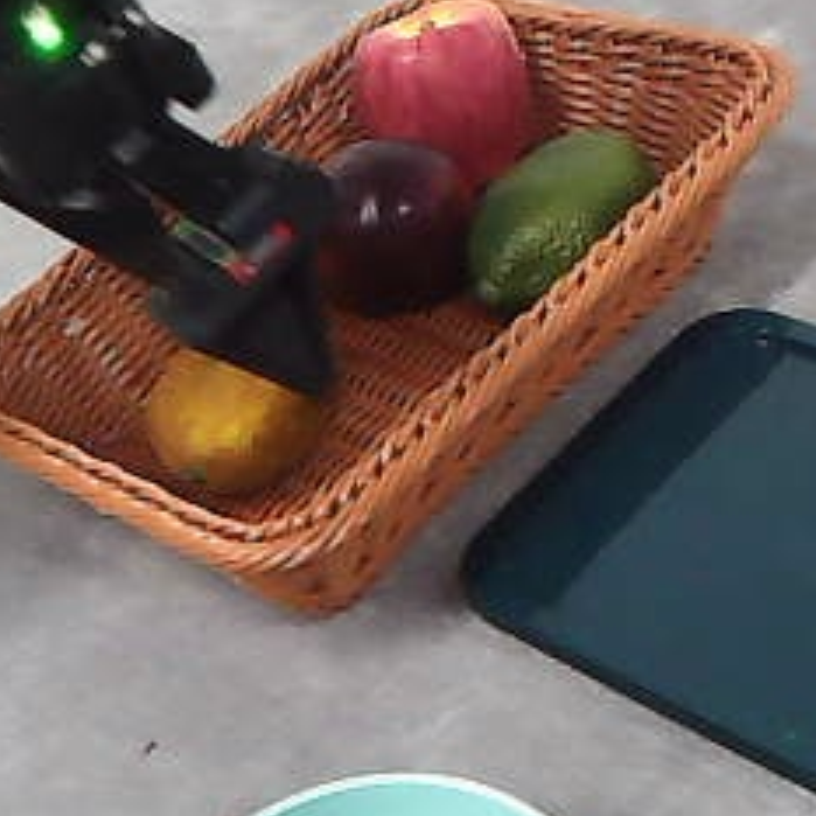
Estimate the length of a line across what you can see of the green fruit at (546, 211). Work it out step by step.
Physical span ~ 7.3 cm
Opposite edges: (475, 283), (621, 136)
Apparent span = sqrt((621 - 475)**2 + (283 - 136)**2) = 207 px
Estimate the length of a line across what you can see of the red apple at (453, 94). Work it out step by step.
Physical span ~ 6.1 cm
Opposite edges: (373, 132), (523, 63)
Apparent span = sqrt((523 - 373)**2 + (132 - 63)**2) = 165 px
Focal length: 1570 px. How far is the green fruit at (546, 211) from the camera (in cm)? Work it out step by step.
Depth = focal length * physical span / apparent span = 1570 * 7.3 / 207 = 55.4 cm
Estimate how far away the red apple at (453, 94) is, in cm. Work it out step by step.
Depth = focal length * physical span / apparent span = 1570 * 6.1 / 165 = 58.0 cm
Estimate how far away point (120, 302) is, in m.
0.60
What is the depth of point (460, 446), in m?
0.50
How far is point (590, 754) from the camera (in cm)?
46.0
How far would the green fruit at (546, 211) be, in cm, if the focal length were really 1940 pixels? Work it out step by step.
Depth = focal length * physical span / apparent span = 1940 * 7.3 / 207 = 68.4 cm
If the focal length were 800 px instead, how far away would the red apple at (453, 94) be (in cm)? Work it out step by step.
Depth = focal length * physical span / apparent span = 800 * 6.1 / 165 = 29.6 cm
